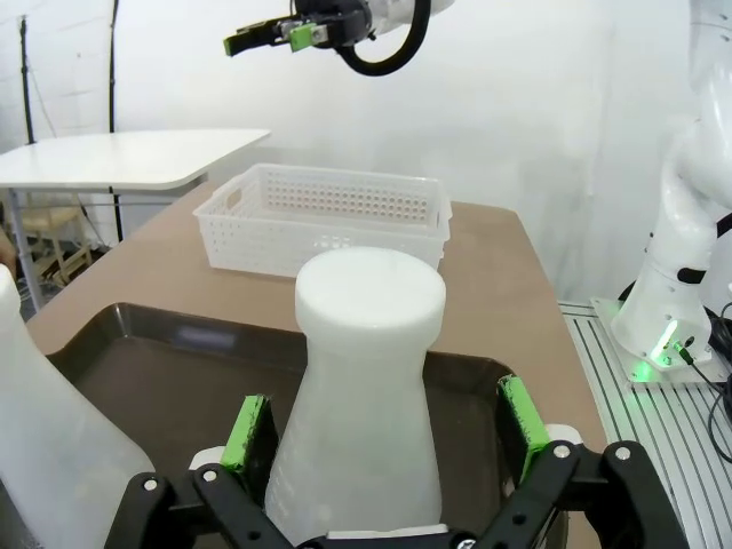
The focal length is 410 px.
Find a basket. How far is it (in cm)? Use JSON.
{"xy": [364, 211], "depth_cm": 61.5}
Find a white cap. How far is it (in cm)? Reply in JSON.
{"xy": [372, 302], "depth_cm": 12.0}
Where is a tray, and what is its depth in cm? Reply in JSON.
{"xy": [189, 368], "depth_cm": 32.9}
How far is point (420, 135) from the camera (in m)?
1.41
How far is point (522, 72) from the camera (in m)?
1.22
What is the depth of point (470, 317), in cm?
42.9
